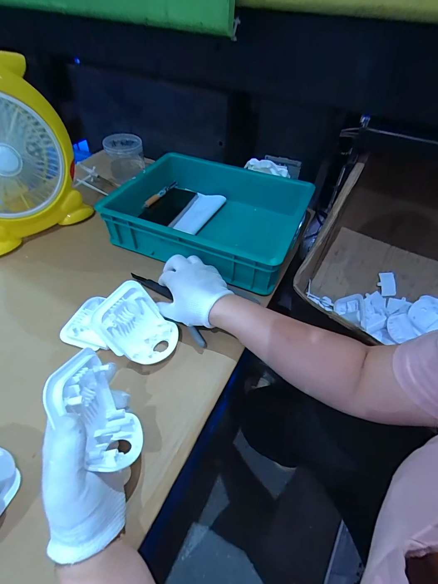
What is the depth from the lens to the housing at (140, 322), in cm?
37.4
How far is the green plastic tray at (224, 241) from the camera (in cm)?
55.2
